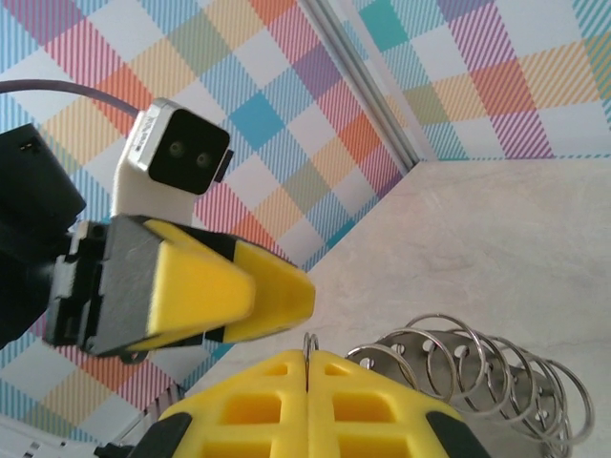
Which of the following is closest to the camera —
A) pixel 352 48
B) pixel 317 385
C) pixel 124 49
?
pixel 317 385

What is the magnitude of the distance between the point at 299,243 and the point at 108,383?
0.468m

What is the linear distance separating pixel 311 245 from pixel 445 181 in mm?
314

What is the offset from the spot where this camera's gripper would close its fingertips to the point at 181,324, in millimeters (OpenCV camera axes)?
(-44, -1, 42)

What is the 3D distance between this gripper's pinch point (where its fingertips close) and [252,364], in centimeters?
60.3

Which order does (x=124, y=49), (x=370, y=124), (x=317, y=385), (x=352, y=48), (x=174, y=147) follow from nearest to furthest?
1. (x=317, y=385)
2. (x=174, y=147)
3. (x=124, y=49)
4. (x=352, y=48)
5. (x=370, y=124)

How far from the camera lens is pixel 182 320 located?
13.5 centimetres

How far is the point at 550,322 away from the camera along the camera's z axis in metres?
0.391

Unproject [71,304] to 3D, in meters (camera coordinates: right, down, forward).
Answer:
(-0.103, 0.034, 0.167)

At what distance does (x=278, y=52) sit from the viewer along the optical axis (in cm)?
75.7

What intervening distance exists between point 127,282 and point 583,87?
0.610 meters

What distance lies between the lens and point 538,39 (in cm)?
50.1

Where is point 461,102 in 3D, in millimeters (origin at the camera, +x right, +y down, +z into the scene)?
(292, -233, 678)

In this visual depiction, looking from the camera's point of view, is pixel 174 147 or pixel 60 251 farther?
pixel 60 251

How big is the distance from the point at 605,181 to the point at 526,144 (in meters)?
0.167

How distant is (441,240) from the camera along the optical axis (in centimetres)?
60.0

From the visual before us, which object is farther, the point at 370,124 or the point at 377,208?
the point at 370,124

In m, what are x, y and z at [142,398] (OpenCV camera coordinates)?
(-0.318, 0.338, 0.748)

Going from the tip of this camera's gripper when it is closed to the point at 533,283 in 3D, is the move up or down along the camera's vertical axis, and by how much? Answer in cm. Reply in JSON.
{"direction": "down", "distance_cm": 2.8}

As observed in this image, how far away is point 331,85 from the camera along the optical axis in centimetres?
81.5

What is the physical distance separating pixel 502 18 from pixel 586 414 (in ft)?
1.635

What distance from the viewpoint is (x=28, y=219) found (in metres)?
0.208

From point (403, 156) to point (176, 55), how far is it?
54.1cm

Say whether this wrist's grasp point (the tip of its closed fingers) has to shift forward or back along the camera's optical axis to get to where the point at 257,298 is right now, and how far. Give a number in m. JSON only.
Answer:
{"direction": "forward", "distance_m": 0.104}

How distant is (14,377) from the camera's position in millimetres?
649

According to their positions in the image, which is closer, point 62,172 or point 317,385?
point 317,385

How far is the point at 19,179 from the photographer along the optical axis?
203mm
